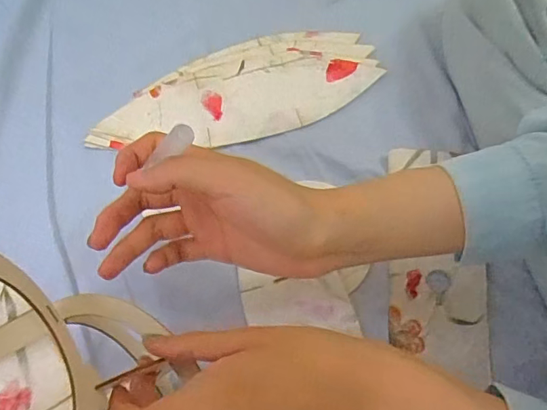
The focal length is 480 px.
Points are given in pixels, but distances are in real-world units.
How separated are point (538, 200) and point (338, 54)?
0.836 feet

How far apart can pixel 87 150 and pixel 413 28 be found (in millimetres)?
342

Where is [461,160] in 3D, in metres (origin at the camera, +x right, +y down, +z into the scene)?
(0.119, -0.028, 0.310)

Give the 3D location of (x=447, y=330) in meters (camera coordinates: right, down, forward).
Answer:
(0.139, 0.101, 0.393)

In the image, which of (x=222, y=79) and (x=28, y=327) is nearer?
(x=28, y=327)

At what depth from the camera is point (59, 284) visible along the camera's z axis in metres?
0.40

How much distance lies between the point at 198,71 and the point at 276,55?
78 millimetres

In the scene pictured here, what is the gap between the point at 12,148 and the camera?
1.442ft

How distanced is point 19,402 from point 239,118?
297 millimetres

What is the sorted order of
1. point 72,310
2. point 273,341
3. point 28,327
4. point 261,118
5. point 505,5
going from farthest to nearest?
point 261,118 → point 505,5 → point 72,310 → point 273,341 → point 28,327

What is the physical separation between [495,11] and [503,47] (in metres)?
0.03

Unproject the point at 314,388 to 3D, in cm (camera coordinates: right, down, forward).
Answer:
(2.1, 9.5, 25.1)

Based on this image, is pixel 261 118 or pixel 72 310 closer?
pixel 72 310

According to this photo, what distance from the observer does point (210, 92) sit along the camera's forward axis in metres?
0.46

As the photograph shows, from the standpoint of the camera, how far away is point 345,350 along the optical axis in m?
0.27

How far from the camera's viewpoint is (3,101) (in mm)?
455

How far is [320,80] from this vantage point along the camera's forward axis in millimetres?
472

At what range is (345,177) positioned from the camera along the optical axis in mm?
437

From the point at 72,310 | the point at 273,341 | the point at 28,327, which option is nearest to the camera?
the point at 28,327

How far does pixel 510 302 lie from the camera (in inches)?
15.97

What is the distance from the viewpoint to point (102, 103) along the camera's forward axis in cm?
47.1

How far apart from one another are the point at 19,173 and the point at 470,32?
41.3cm
